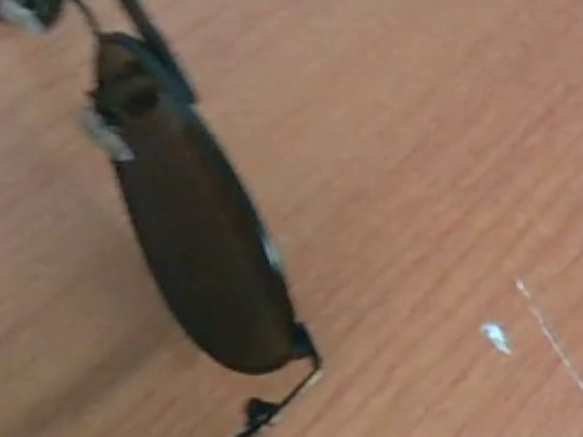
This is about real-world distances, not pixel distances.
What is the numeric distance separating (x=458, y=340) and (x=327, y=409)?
0.032 meters

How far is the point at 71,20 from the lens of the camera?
19.9cm

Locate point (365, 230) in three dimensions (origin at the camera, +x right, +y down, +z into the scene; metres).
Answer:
(0.016, 0.003, 0.189)

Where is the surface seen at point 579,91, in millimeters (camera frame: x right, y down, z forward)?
(72, -32, 208)

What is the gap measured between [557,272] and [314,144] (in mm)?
62

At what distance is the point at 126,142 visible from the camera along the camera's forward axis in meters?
0.160

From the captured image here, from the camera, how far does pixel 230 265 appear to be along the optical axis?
0.465 ft

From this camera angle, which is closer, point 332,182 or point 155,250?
point 155,250

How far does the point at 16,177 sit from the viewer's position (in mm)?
185

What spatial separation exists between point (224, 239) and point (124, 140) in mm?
33

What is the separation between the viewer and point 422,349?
7.15 inches

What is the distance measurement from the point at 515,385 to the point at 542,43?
8.7 cm

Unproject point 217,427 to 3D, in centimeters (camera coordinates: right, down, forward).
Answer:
(-1.4, 4.1, 17.2)

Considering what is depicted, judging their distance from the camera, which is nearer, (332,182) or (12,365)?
(12,365)

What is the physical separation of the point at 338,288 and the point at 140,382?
0.044 m

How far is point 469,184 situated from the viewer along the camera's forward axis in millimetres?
196

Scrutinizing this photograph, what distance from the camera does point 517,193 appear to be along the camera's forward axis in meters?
0.197

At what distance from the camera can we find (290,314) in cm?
13.7

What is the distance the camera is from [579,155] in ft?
0.663

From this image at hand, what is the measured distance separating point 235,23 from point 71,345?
80 millimetres
